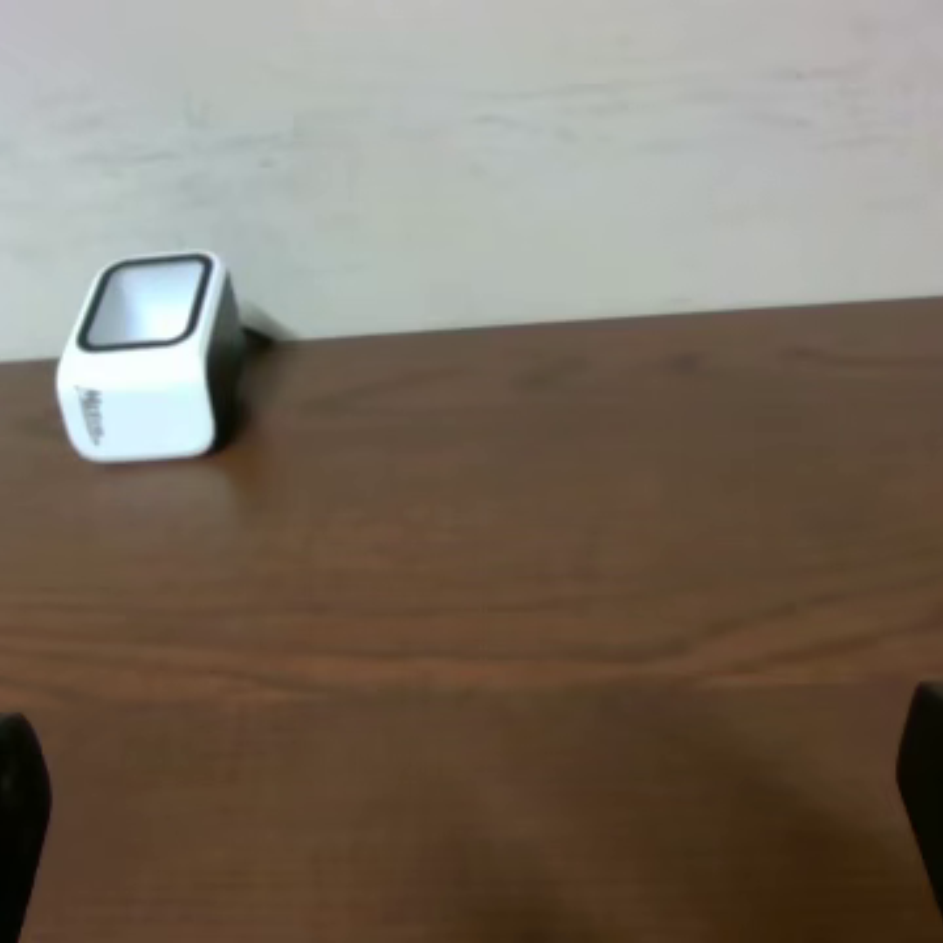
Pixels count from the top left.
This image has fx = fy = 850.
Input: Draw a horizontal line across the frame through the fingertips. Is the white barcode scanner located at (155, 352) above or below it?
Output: above
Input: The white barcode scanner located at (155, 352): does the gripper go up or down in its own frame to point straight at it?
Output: down
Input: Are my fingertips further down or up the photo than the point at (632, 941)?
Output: up
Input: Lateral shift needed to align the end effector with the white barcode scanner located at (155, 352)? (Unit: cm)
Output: 16.7cm to the left
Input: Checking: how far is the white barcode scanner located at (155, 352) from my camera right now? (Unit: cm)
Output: 46.9cm
